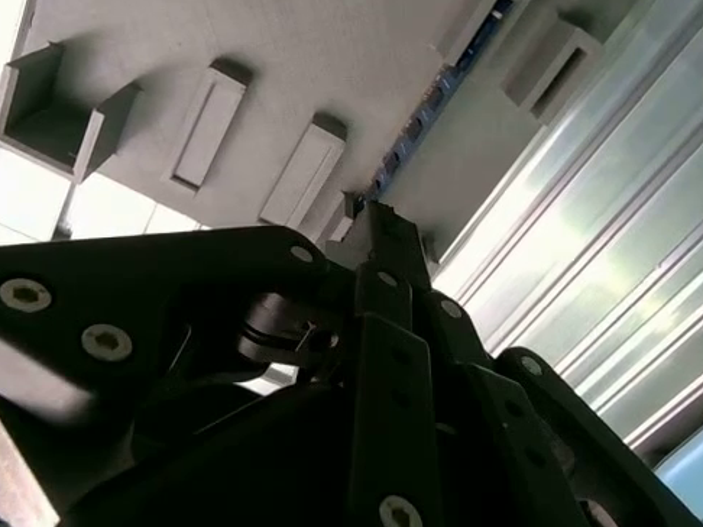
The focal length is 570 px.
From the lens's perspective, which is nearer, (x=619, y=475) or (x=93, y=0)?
(x=619, y=475)

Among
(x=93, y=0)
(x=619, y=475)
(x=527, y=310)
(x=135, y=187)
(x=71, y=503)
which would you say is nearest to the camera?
(x=71, y=503)

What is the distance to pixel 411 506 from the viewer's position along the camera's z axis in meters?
0.07

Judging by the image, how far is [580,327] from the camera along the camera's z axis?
318 mm

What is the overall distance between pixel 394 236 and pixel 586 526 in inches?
3.23

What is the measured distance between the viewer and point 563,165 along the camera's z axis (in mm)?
270

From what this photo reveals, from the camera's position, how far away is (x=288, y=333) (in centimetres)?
11.1

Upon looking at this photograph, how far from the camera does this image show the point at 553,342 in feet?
1.06

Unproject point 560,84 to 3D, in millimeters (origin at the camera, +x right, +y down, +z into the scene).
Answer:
(82, -70, 226)

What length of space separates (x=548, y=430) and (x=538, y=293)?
8.10 inches

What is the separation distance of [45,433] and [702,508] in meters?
0.39

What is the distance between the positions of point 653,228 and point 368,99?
0.16 meters

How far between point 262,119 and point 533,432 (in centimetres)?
19.9

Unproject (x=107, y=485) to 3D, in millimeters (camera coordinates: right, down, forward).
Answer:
(-26, 24, 60)

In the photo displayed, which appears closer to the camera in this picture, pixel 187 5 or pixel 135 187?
pixel 187 5

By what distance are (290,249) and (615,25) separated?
194 mm

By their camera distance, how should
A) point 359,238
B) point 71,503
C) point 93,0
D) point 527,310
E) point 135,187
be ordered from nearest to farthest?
point 71,503
point 359,238
point 93,0
point 135,187
point 527,310

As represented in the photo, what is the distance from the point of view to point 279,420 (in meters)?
0.08

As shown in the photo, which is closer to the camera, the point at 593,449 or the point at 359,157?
the point at 593,449

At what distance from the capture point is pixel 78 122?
0.25 m

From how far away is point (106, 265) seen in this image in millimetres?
86

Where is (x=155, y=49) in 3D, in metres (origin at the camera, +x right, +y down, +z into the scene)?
(-0.082, -0.089, 0.238)

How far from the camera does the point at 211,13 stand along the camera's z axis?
23.2cm
